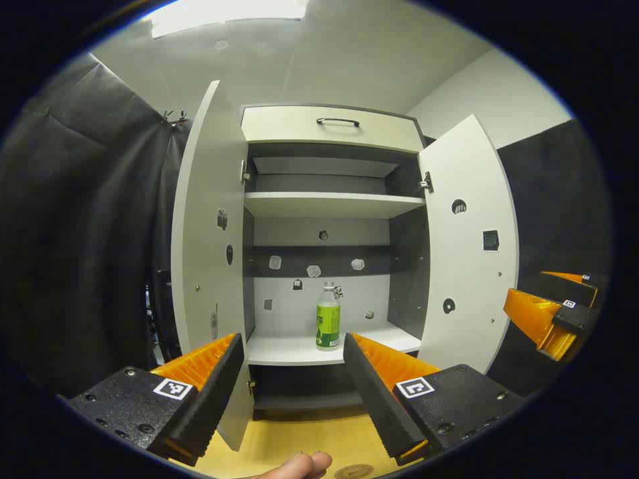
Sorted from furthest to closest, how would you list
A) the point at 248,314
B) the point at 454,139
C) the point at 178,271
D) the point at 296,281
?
the point at 296,281, the point at 248,314, the point at 454,139, the point at 178,271

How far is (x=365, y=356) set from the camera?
0.355ft

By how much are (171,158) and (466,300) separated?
1.159 metres

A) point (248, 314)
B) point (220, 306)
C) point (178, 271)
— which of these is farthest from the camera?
point (248, 314)

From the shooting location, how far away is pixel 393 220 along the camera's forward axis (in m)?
0.719

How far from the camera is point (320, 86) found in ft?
5.218

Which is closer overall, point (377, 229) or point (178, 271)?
point (178, 271)

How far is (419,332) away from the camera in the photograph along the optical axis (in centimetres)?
49.6

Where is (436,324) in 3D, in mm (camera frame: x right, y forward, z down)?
(289, 419, 226)

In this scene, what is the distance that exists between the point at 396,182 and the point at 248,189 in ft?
1.581

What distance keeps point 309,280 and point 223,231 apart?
42.9cm

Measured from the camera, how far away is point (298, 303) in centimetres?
68.1

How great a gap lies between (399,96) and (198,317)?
2555mm

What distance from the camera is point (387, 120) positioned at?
19.98 inches

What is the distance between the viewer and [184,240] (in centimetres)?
18.5

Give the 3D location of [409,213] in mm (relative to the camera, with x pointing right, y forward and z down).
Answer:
(281, 612, -92)

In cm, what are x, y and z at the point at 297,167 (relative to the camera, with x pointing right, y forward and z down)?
(-6.7, 67.0, -27.1)

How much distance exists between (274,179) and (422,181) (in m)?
0.487

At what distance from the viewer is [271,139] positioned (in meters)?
0.461

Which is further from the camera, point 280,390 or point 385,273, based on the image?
point 385,273

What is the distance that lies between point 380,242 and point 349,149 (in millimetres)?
384

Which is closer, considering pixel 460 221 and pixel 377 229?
pixel 460 221

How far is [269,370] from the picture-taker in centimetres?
62.2
